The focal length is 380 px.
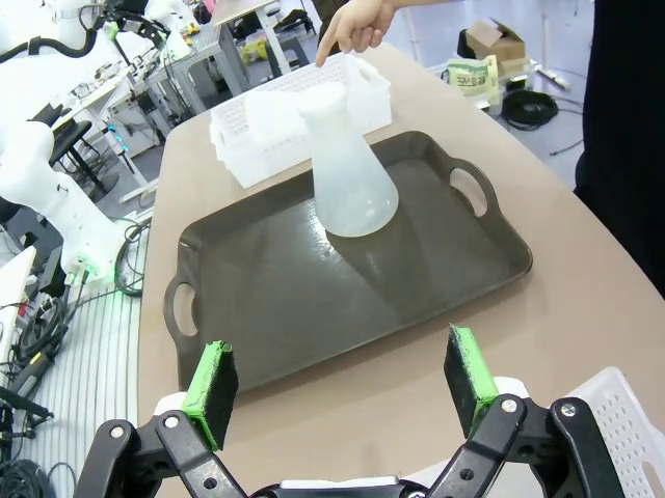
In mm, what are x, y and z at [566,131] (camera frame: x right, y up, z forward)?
(1262, 682, 1691)

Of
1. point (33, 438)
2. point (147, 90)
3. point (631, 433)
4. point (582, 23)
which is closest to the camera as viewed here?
point (631, 433)

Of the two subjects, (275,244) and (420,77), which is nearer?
(275,244)

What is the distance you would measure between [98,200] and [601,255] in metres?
3.343

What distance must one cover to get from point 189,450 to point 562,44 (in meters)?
3.402

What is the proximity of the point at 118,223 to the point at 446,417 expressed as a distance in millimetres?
931

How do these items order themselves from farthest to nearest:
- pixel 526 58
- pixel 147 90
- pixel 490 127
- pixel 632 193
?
pixel 147 90, pixel 526 58, pixel 490 127, pixel 632 193

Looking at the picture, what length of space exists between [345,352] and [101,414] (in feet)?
1.754

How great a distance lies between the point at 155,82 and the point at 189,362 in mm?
2239

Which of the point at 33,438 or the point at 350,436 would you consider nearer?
the point at 350,436

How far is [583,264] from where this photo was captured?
0.341 metres

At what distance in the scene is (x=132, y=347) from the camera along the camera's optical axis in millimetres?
647

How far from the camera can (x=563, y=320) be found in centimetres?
31.6

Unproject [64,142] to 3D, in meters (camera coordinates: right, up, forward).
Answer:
(-2.032, 0.869, 2.258)

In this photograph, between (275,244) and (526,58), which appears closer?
(275,244)

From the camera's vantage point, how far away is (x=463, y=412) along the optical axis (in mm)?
105

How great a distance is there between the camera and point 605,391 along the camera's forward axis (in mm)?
221

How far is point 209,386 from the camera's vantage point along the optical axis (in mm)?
108

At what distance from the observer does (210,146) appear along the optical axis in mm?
733

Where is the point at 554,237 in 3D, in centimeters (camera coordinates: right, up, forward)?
(24.8, 2.3, 37.4)

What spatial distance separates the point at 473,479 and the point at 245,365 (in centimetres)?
35.6

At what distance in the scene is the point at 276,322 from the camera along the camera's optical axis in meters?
0.413

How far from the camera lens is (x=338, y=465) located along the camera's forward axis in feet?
0.988
